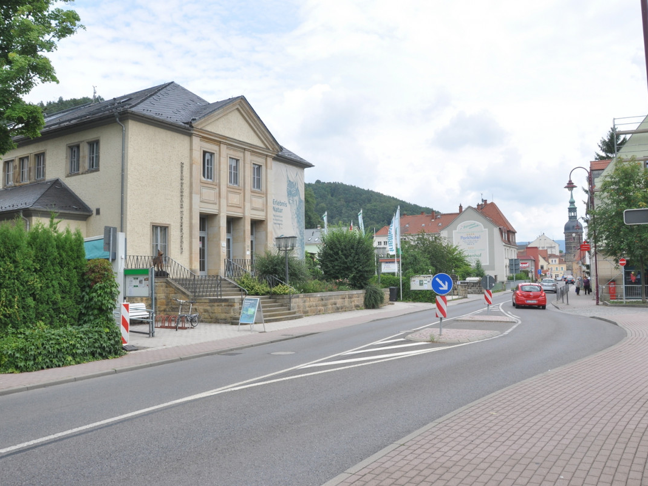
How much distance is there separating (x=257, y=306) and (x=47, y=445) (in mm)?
12561

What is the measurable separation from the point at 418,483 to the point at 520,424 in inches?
90.1

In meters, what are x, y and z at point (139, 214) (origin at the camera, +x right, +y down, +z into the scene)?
(-7.97, -1.22, 24.07)

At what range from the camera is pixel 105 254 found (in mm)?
18270

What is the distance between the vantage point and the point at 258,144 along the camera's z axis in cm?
3065

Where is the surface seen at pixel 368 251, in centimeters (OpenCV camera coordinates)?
(245, 45, 3070)

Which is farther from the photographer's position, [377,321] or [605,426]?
[377,321]

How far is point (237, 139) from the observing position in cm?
2908

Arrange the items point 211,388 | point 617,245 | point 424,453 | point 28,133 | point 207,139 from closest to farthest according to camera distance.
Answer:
point 424,453, point 211,388, point 28,133, point 207,139, point 617,245

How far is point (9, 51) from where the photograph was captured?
51.1 feet

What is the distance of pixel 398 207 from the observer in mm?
36112

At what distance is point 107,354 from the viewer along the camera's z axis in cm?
1271

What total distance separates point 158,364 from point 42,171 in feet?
62.9

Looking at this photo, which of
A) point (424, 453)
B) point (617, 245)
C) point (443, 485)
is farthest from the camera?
point (617, 245)

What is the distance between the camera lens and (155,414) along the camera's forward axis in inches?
289

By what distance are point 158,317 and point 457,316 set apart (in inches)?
511

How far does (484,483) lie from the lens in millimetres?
4516

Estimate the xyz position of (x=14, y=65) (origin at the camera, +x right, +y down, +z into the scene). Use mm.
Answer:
(-7842, -4506, 14107)

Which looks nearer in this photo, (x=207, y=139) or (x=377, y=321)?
(x=377, y=321)

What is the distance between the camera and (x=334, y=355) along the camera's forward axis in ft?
42.4

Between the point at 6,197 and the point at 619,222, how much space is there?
1311 inches

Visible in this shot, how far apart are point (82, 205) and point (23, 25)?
36.6 feet

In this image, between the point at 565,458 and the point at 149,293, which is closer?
the point at 565,458
